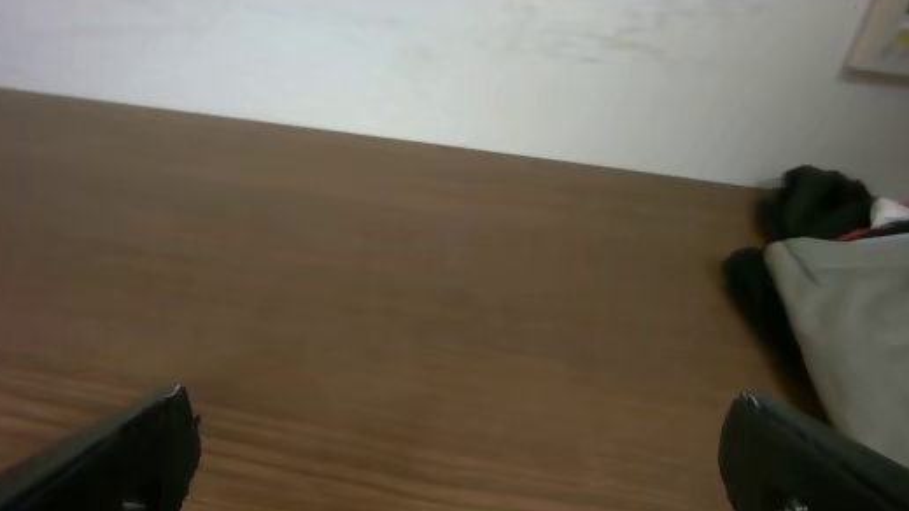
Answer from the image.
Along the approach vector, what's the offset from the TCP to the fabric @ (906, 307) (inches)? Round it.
10 in
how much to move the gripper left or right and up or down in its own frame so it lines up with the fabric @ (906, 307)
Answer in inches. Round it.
12 in right / 6 in down
